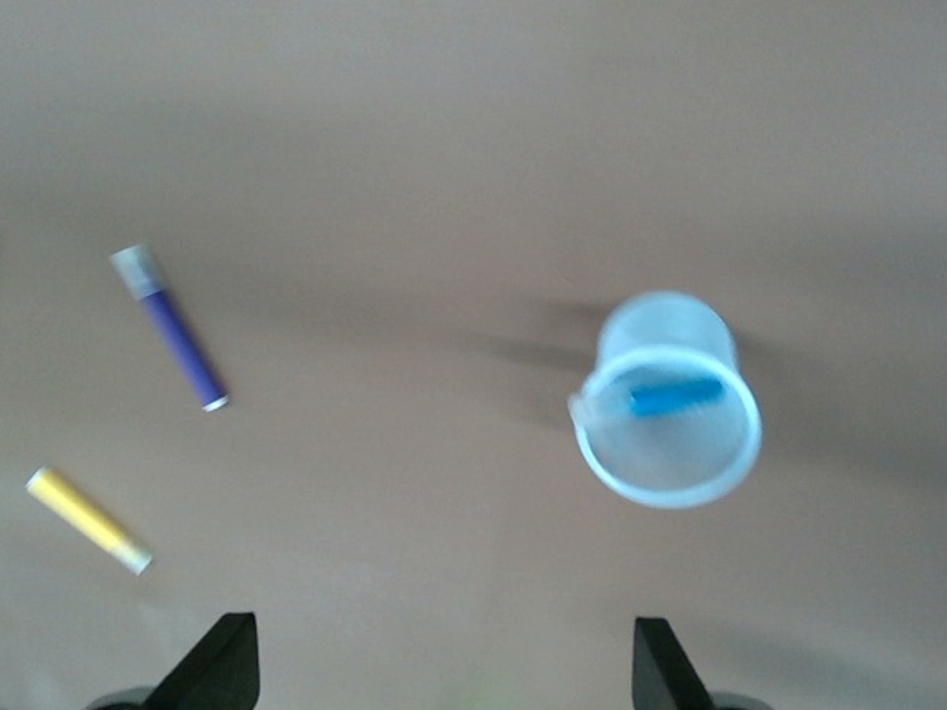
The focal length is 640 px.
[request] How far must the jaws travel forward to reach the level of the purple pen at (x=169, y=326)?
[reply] Around 33 cm
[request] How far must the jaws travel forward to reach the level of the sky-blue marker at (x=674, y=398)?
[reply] Around 24 cm
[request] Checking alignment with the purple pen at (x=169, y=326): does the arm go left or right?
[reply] Left
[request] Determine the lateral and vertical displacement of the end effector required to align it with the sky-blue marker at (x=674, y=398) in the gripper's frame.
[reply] 13 cm to the right / 3 cm up
